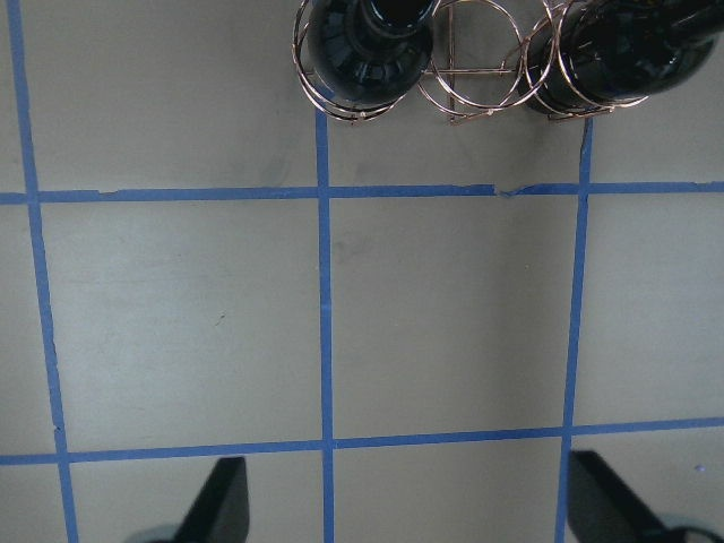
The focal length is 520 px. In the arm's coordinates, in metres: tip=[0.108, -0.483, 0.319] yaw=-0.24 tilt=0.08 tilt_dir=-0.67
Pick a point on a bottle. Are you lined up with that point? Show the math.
Bottle: pixel (370, 45)
Where the gripper would land: (353, 291)
Gap right in the picture ≈ 0.001 m
Gap up in the picture ≈ 0.156 m
Picture right, in the arm's axes = (cos(yaw), sin(yaw)) = (cos(-0.24), sin(-0.24)) = (0.971, -0.238)
Picture up, in the arm's axes = (-sin(yaw), cos(yaw)) = (0.238, 0.971)
Move = gap right × picture right + gap up × picture up = 0.001 × (0.971, -0.238) + 0.156 × (0.238, 0.971) = (0.038, 0.151) m
Goal = tip + move = (0.108, -0.483) + (0.038, 0.151) = (0.146, -0.332) m
Length of the move = √(0.038² + 0.151²) = 0.156 m
Lined up (within 0.02 m)? 0.156 ≥ 0.02, so no
